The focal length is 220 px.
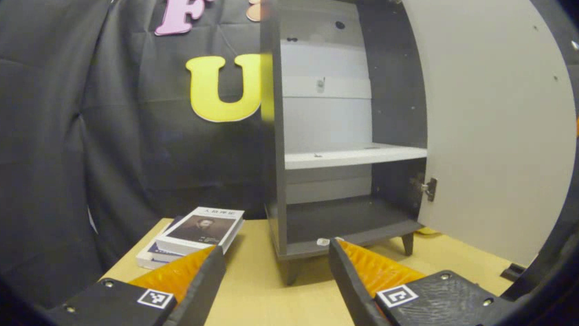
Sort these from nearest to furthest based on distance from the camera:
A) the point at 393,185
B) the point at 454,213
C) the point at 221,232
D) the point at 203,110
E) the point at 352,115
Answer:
the point at 454,213
the point at 221,232
the point at 393,185
the point at 352,115
the point at 203,110

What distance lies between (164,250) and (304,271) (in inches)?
15.06

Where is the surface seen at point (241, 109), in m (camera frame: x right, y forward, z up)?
(-0.192, 0.830, 0.242)

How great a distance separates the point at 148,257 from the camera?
0.469 metres

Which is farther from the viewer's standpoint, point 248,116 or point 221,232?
point 248,116

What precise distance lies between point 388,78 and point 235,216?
2.271 feet

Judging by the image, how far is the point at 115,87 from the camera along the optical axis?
0.675m

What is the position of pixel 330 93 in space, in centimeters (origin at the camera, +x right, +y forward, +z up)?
(13.8, 68.2, 25.5)

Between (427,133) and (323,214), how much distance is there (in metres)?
0.376

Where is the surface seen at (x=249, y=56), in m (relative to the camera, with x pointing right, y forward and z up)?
(-0.163, 0.814, 0.506)

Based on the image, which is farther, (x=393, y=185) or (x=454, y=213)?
(x=393, y=185)

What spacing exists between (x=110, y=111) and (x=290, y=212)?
86.1 cm

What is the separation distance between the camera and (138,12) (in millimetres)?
656

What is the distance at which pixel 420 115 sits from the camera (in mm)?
486

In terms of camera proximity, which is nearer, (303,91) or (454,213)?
(454,213)

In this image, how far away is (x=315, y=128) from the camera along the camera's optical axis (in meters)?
0.698

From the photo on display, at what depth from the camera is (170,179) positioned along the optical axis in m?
0.821

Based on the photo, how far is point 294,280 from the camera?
19.44 inches

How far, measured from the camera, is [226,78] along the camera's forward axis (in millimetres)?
818

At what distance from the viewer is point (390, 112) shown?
0.620m

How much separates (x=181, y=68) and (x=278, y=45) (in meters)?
0.662

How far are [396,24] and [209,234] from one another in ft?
2.841

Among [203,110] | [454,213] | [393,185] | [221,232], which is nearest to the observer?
[454,213]
